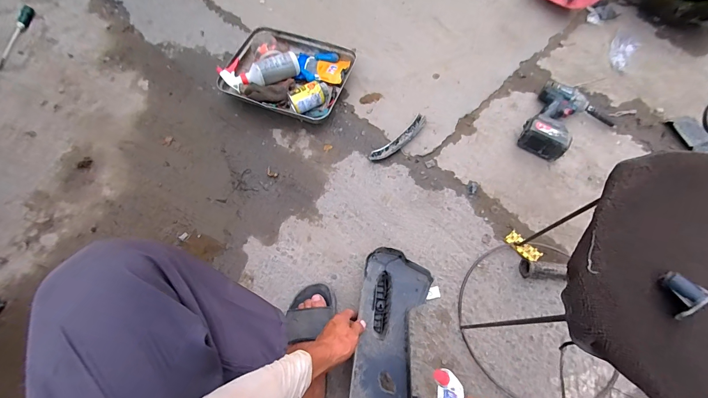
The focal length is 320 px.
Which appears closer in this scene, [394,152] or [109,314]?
[109,314]

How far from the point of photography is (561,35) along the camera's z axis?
1024 mm

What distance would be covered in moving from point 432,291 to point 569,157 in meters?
0.537

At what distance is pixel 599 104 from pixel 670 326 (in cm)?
85.8

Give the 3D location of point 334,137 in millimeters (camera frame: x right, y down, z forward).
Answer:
(-57, -178, 913)

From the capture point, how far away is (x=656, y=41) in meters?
1.002

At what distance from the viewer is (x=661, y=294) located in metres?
0.308

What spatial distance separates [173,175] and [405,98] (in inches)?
28.23

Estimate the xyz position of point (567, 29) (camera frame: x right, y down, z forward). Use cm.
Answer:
(70.2, -55.9, 104.4)

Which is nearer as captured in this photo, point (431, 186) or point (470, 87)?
point (431, 186)

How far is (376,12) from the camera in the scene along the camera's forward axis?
108.4 centimetres

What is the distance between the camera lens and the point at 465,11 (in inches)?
42.39

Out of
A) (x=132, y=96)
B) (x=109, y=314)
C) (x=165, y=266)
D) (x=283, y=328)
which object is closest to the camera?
(x=109, y=314)

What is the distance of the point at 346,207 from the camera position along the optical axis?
0.831 meters

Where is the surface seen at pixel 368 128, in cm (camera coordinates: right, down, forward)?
(4.2, -20.5, 92.3)

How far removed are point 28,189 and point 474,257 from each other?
3.988 feet

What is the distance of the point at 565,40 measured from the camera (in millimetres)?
1024

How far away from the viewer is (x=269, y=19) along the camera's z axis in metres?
1.103

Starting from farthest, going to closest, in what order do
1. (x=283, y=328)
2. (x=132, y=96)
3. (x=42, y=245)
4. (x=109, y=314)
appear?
(x=132, y=96)
(x=42, y=245)
(x=283, y=328)
(x=109, y=314)

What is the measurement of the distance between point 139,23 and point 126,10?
91 millimetres

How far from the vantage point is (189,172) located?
91.9 centimetres

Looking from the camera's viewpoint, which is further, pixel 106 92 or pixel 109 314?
pixel 106 92

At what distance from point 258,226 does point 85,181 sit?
0.522m
